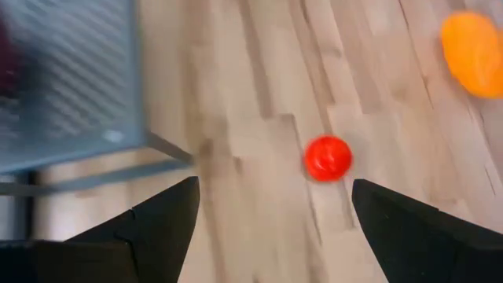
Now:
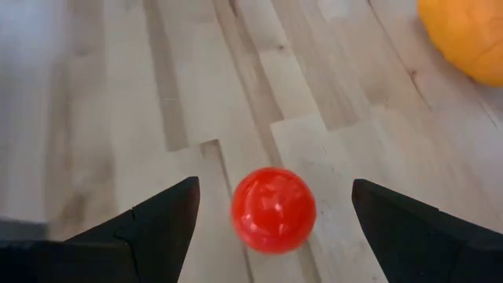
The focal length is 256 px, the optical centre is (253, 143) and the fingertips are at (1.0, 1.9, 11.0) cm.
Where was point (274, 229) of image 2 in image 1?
[328, 168]
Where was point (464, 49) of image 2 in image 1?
[463, 70]
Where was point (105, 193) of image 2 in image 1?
[223, 141]
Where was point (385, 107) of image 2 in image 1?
[402, 102]
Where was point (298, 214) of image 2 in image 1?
[342, 162]
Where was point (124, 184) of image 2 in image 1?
[235, 137]
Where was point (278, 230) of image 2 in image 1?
[330, 169]
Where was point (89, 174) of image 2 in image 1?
[212, 127]
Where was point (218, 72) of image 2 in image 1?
[293, 67]
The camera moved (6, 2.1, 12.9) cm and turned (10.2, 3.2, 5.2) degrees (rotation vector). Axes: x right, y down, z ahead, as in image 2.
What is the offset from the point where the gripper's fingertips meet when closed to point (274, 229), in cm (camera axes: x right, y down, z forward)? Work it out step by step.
In image 1: (328, 168)
Lens distortion: small
Without the rotation = (328, 168) rotated by (-10.2, -3.2, -5.2) degrees = (319, 208)
Shift in x = 319 - 274 = 45 px
Pixels from centre = 319 - 253 = 66 px
Depth = (focal length · move right - pixels from centre · move ahead) / shift = (256 · 6 - 66 · 12.9) / 45 = (1536 - 851.4) / 45 = 684.6 / 45 = 15.2 cm
Right of the camera = (x - centre x) · depth / focal length = (274 - 253) · 15.2 / 256 = 1.2 cm
Down from the camera = (y - centre y) · depth / focal length = (229 - 143) · 15.2 / 256 = 5.1 cm
From the fingertips = (right, down, depth) - fingertips = (1.2, 5.1, 15.2) - (1.0, 1.9, 11.0) = (0.2, 3.2, 4.2) cm
Between the fingers? no
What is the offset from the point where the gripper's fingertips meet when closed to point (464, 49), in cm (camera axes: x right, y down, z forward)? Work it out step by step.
In image 1: (463, 70)
Lens distortion: small
Without the rotation = (463, 70) rotated by (-10.2, -3.2, -5.2) degrees = (428, 103)
Shift in y = 103 - 49 = 54 px
Pixels from centre = 103 - 143 = -40 px
Depth = (focal length · move down - pixels from centre · move ahead) / shift = (256 · 2.1 - (-40) · 12.9) / 54 = (537.6 - (-516)) / 54 = 1053.6 / 54 = 19.5 cm
Right of the camera ≈ 16.4 cm
Down from the camera ≈ -7.3 cm
From the fingertips = (right, down, depth) - fingertips = (16.4, -7.3, 19.5) - (1.0, 1.9, 11.0) = (15.4, -9.2, 8.5) cm
Between the fingers? no
